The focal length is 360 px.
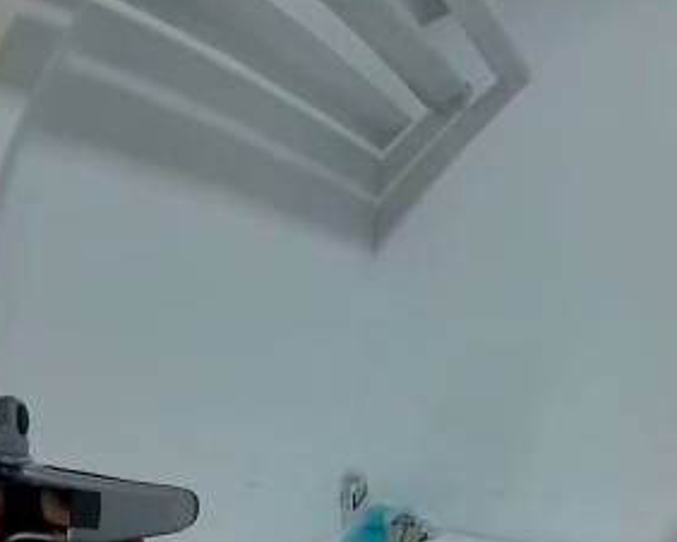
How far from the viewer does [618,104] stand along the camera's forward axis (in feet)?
2.406

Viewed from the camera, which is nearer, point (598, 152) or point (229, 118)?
point (598, 152)

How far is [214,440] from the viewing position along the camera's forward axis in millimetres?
755

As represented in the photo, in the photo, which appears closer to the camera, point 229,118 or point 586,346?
point 586,346

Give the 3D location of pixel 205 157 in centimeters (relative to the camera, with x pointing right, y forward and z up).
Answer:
(-30.9, 91.4, 26.1)

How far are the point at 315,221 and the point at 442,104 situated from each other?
1.692 ft

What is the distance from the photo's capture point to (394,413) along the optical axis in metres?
0.976

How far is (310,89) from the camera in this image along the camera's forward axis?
1.149 meters

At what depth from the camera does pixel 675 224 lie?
55.4 cm

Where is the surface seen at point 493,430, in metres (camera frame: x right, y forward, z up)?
(0.341, 0.737, -0.365)

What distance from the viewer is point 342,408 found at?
0.974 metres

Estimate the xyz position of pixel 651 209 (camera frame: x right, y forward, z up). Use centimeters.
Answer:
(62.9, 60.3, 18.2)

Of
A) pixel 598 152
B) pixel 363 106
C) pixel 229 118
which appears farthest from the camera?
pixel 363 106

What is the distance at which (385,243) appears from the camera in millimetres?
1173

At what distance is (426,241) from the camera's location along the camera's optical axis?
3.448 feet

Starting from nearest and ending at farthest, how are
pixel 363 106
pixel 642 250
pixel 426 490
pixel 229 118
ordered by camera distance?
1. pixel 642 250
2. pixel 426 490
3. pixel 229 118
4. pixel 363 106

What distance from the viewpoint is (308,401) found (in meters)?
0.920

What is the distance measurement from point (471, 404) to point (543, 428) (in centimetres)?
19.7

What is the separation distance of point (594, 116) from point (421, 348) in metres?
0.759

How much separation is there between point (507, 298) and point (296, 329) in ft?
1.727

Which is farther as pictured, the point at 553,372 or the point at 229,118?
the point at 229,118

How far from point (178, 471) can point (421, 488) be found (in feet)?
1.936

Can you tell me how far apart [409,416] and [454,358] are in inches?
8.47
